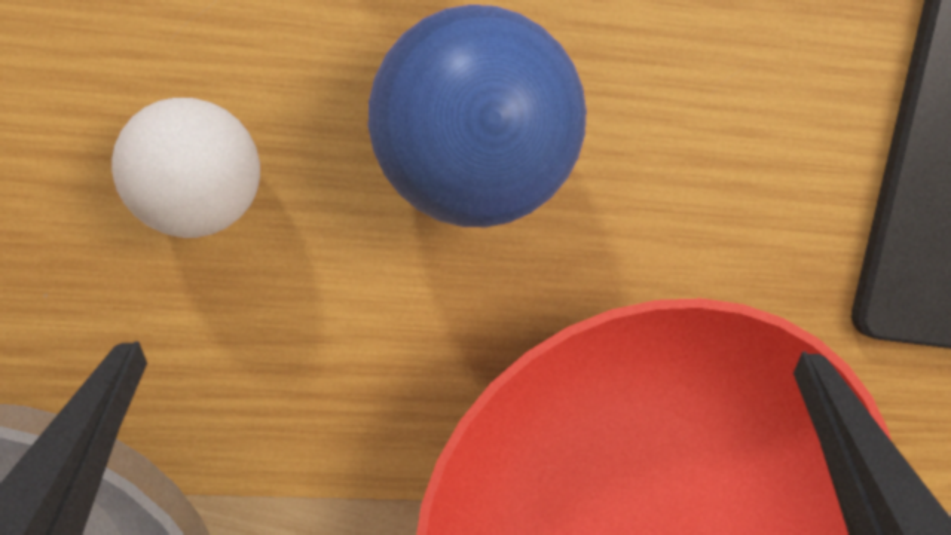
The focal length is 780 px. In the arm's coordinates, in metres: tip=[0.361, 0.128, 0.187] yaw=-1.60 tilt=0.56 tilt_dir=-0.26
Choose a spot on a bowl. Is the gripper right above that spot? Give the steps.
Bowl: pixel (645, 433)
Where the gripper would land: (408, 226)
Error right in the picture ~ 0.090 m
Error up in the picture ~ -0.078 m
Picture right, in the arm's axes = (cos(yaw), sin(yaw)) = (cos(-1.60), sin(-1.60)) = (-0.029, -1.000)
Picture up, in the arm's axes = (-sin(yaw), cos(yaw)) = (1.000, -0.029)
Move = error right * picture right + error up * picture up = 0.090 * (-0.029, -1.000) + (-0.078) * (1.000, -0.029) = (-0.081, -0.088) m
Goal = tip + move = (0.361, 0.128) + (-0.081, -0.088) = (0.280, 0.040) m
Distance to move = sqrt((-0.081)**2 + (-0.088)**2) = 0.120 m
Lined up (within 0.02 m)? 0.120 >= 0.02, so no
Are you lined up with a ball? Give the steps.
Ball: pixel (477, 116)
Where the gripper would land: (408, 226)
Error right in the picture ~ 0.014 m
Error up in the picture ~ 0.038 m
Picture right, in the arm's axes = (cos(yaw), sin(yaw)) = (cos(-1.60), sin(-1.60)) = (-0.029, -1.000)
Picture up, in the arm's axes = (-sin(yaw), cos(yaw)) = (1.000, -0.029)
Move = error right * picture right + error up * picture up = 0.014 * (-0.029, -1.000) + 0.038 * (1.000, -0.029) = (0.038, -0.015) m
Goal = tip + move = (0.361, 0.128) + (0.038, -0.015) = (0.399, 0.113) m
Distance to move = sqrt(0.038**2 + (-0.015)**2) = 0.041 m
Lined up (within 0.02 m)? 0.041 >= 0.02, so no
